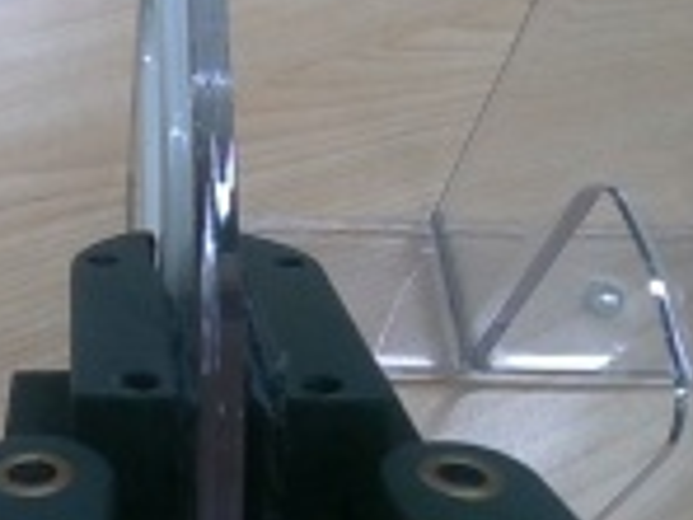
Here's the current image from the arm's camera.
Prompt: Please report the distance between the lens and the organiser seen at column 194, row 245. Use m.
Response: 0.096 m

Prompt: Please report the distance between the lens and point column 255, row 283. Use m.
Response: 0.111 m

Prompt: Please report the distance between the lens and point column 255, row 49. Use m.
Response: 0.309 m

